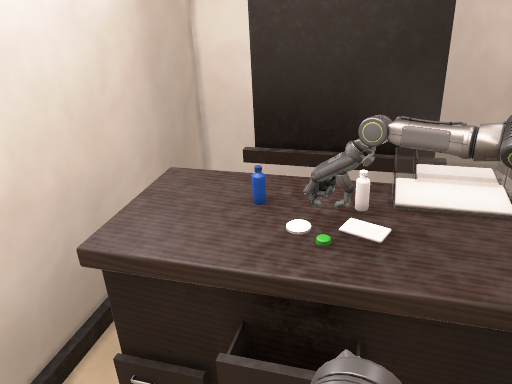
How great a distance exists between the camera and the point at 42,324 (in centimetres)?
175.4

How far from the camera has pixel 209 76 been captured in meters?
2.91

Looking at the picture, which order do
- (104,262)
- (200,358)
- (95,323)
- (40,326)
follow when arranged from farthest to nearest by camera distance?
(95,323)
(40,326)
(200,358)
(104,262)

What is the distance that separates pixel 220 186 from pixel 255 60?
578 mm

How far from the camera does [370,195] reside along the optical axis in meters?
1.49

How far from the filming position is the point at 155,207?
1489mm

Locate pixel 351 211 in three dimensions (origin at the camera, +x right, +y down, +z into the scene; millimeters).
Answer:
(300, 61, 1401)

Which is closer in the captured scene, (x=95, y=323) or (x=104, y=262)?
(x=104, y=262)

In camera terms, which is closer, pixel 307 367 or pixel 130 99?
pixel 307 367

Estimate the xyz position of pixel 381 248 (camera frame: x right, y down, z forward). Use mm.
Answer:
(340, 153, 1208)

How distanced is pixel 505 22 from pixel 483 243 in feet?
5.43

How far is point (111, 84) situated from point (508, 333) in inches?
71.36

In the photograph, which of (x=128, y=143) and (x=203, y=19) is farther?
(x=203, y=19)

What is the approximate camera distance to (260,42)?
179.4cm

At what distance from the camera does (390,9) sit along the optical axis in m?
1.61

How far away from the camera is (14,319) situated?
5.297 ft

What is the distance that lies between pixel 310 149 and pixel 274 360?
0.94 meters

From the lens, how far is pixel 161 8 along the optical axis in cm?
243.0

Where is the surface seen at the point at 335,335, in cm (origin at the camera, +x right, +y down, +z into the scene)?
(21.6, 39.1, 121.4)

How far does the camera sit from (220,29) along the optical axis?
2755 millimetres

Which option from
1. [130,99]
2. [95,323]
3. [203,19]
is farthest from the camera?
[203,19]

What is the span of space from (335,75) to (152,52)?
1.10 m

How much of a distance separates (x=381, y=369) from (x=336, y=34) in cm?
158.9
